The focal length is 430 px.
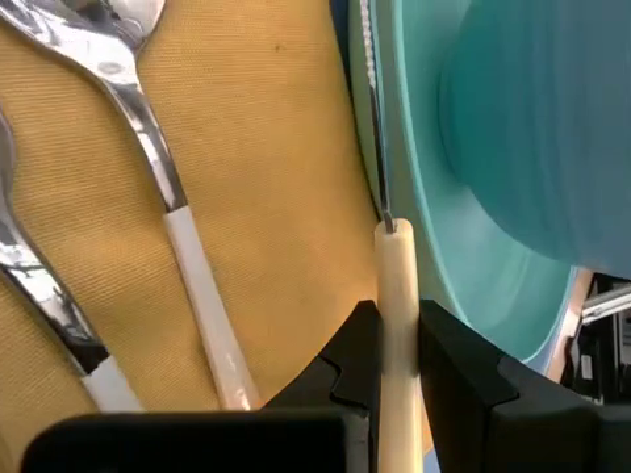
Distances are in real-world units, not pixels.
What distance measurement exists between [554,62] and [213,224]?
101 millimetres

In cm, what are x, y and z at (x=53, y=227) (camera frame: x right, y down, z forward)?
(-4.4, -0.1, 7.6)

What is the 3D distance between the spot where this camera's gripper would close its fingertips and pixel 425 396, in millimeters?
24

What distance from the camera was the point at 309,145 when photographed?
12.0 centimetres

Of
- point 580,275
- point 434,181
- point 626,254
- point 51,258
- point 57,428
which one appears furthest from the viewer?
point 580,275

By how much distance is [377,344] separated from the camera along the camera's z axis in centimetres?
8.1

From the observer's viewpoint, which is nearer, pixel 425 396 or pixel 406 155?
pixel 425 396

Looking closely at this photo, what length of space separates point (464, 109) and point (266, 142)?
0.259ft

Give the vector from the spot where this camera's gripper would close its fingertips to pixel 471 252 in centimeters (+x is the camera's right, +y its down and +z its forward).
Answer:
(5.6, -1.2, 9.4)

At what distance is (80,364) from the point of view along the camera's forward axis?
7.7 centimetres

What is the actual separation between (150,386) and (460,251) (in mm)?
147

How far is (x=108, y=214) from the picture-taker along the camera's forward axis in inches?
3.26

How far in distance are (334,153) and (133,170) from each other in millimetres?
59

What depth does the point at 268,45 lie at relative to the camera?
4.25 inches

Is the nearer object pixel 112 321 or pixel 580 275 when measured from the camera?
pixel 112 321

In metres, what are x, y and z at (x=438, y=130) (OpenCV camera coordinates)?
(0.050, -0.043, 0.169)

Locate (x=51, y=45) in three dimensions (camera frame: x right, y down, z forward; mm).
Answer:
(-43, -31, 74)

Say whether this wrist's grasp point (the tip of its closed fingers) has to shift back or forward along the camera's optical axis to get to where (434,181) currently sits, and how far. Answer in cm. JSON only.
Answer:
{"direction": "forward", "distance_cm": 6.1}

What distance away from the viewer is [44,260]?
0.243ft

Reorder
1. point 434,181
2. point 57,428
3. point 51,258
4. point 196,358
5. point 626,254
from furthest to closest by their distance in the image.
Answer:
point 434,181, point 626,254, point 196,358, point 51,258, point 57,428

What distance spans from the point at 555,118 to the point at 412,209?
49mm

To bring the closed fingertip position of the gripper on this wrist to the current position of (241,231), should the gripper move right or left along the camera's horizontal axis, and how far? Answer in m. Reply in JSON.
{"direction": "left", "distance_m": 0.038}

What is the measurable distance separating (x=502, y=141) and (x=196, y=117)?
0.09m

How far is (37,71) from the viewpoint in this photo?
0.07 meters

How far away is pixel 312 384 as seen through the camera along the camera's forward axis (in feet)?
0.21

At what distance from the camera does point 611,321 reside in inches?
23.86

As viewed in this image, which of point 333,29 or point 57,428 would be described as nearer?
point 57,428
